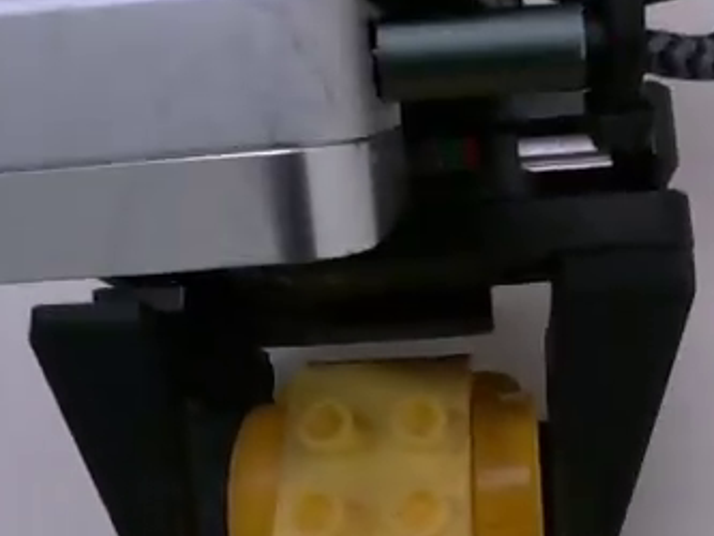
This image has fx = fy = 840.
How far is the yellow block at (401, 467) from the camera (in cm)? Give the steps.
Physical span ~ 3.0 cm
Edge pixels: (280, 469), (469, 467)
Span in the image = sqrt((469 - 280)**2 + (469 - 467)**2) = 189 px
Depth = focal length * physical span / span in the image = 840 * 3.0 / 189 = 13.3 cm
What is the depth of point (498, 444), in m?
0.14
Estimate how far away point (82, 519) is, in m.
0.18
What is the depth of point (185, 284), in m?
0.13
